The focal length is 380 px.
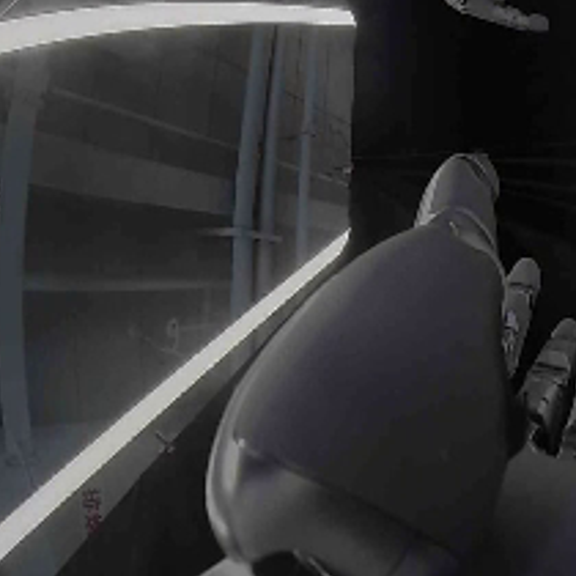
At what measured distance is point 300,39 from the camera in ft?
7.523

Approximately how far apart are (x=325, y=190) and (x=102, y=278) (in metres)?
1.445

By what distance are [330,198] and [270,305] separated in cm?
96.8

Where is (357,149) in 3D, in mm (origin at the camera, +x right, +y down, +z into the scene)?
(288, -477, 1548)

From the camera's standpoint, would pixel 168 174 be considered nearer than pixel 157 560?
No

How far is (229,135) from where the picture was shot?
2.359 meters

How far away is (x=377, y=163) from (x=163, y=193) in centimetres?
128.9

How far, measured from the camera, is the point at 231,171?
2.397 metres

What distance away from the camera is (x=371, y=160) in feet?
5.007

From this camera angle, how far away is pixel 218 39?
2.229 meters

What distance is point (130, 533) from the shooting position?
861 millimetres

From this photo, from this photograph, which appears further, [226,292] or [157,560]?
[226,292]

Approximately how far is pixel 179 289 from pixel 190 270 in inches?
4.44

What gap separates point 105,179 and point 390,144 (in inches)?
60.13

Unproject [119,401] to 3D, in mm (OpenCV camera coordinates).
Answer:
(-1014, 543, 2193)

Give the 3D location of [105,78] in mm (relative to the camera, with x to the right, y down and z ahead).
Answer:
(-1069, -853, 1907)

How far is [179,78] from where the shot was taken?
2137 millimetres

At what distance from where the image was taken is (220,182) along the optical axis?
2358 mm

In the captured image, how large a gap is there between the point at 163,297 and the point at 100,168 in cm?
67.5

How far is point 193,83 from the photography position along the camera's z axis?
7.174 ft
